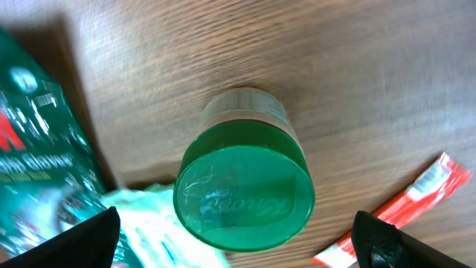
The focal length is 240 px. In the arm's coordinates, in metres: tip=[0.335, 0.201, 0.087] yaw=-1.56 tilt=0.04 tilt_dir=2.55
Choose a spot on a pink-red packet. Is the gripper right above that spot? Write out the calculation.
Pink-red packet: at (447, 175)
Where the gripper would land: (235, 205)
Gap right in the picture ≈ 0.168 m
Gap up in the picture ≈ -0.042 m (as if seen from straight overhead; perspective puts the point's pixel above the landing spot)
Picture right, in the arm's axes = (cos(yaw), sin(yaw)) = (cos(-1.56), sin(-1.56)) = (0.011, -1.000)
Picture up, in the arm's axes = (-sin(yaw), cos(yaw)) = (1.000, 0.011)
Move = gap right * picture right + gap up * picture up = 0.168 * (0.011, -1.000) + (-0.042) * (1.000, 0.011) = (-0.040, -0.168) m
Goal = tip + move = (0.335, 0.201) + (-0.040, -0.168) = (0.295, 0.033) m
Distance to move = sqrt((-0.040)^2 + (-0.168)^2) = 0.173 m
Lined up (within 0.02 m)? 0.173 >= 0.02, so no
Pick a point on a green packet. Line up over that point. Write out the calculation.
Green packet: at (52, 188)
Where the gripper would land: (235, 205)
Gap right in the picture ≈ -0.158 m
Gap up in the picture ≈ -0.059 m (as if seen from straight overhead; perspective puts the point's pixel above the landing spot)
Picture right, in the arm's axes = (cos(yaw), sin(yaw)) = (cos(-1.56), sin(-1.56)) = (0.011, -1.000)
Picture up, in the arm's axes = (-sin(yaw), cos(yaw)) = (1.000, 0.011)
Move = gap right * picture right + gap up * picture up = -0.158 * (0.011, -1.000) + (-0.059) * (1.000, 0.011) = (-0.061, 0.157) m
Goal = tip + move = (0.335, 0.201) + (-0.061, 0.157) = (0.274, 0.358) m
Distance to move = sqrt((-0.061)^2 + 0.157^2) = 0.168 m
Lined up already (within 0.02 m)? 0.168 >= 0.02, so no
